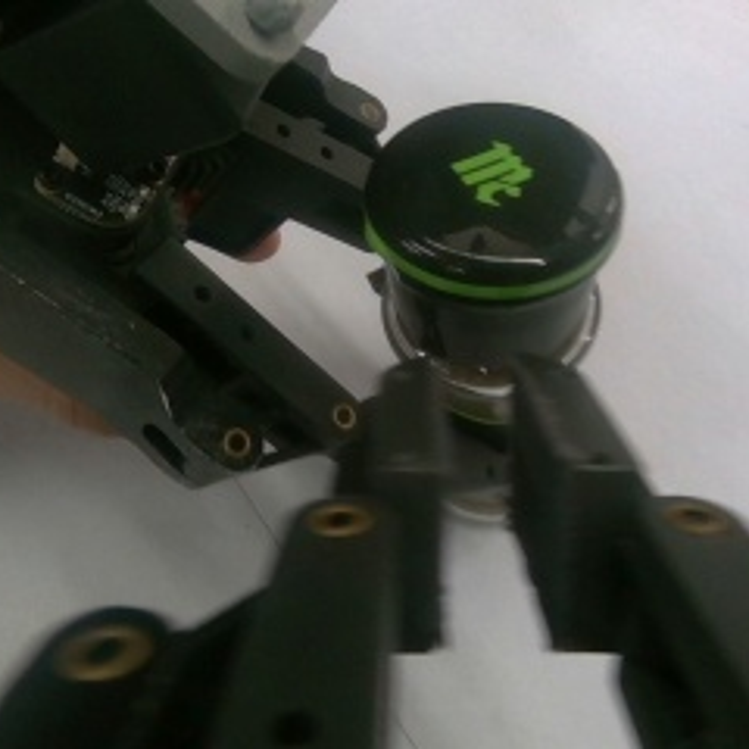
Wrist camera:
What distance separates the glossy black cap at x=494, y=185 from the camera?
10.7 centimeters

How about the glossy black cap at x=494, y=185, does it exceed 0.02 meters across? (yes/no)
Yes

